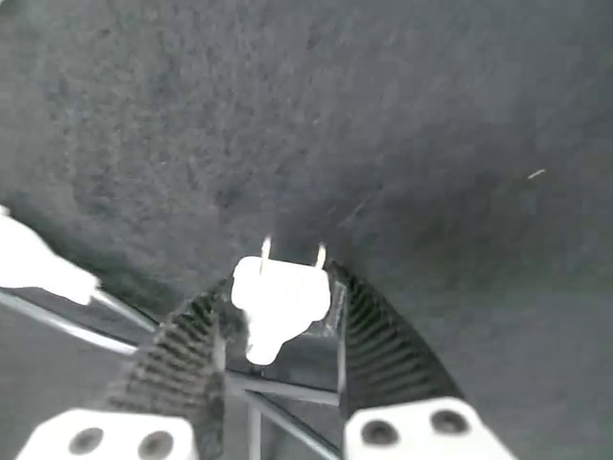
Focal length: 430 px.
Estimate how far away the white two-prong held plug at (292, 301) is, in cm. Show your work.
Actual size ≈ 2.6 cm
Opposite edges: (232, 301), (329, 301)
Size in the image = 329 − 232 = 97 px
Distance from the camera = focal length × actual size / size in the image = 430 × 2.6 / 97 = 11.5 cm
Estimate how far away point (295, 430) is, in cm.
17.2
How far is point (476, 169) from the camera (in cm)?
11.9
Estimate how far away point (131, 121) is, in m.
0.12
